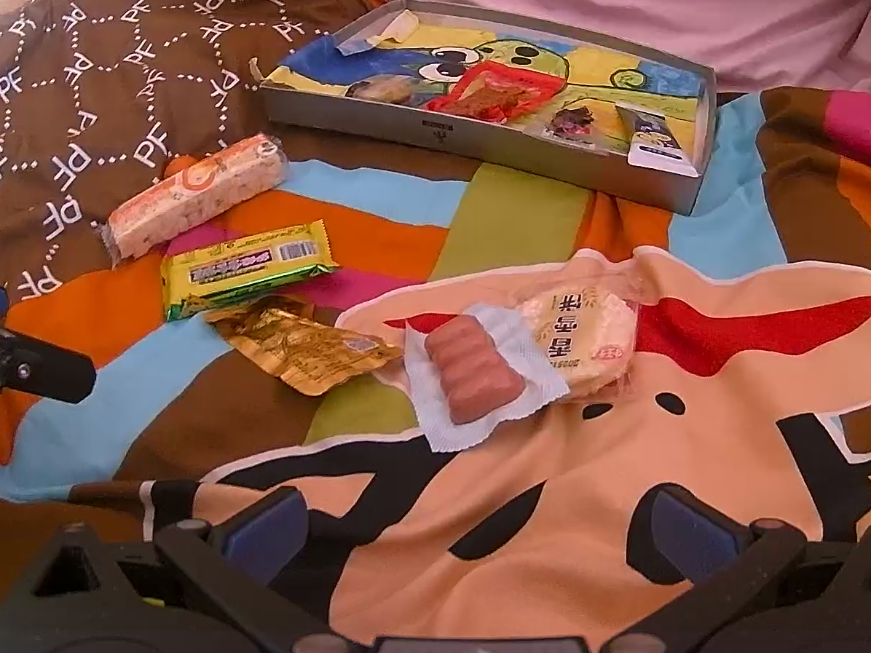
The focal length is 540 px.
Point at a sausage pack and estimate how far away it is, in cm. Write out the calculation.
Location: (470, 373)
Edges: (411, 401), (531, 336)
Apparent size = sqrt((531 - 411)^2 + (401 - 336)^2) = 136 px
Actual size ≈ 6.3 cm
Distance = focal length * actual size / apparent size = 540 * 6.3 / 136 = 25.0 cm
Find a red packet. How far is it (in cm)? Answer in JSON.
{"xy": [493, 93], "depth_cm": 40.3}
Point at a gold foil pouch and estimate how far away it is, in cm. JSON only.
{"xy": [306, 346], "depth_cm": 24.8}
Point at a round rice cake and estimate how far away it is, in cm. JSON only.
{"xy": [580, 333], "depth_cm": 25.0}
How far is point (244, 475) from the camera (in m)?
0.204
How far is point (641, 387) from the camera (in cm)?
22.9
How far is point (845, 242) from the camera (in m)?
0.266
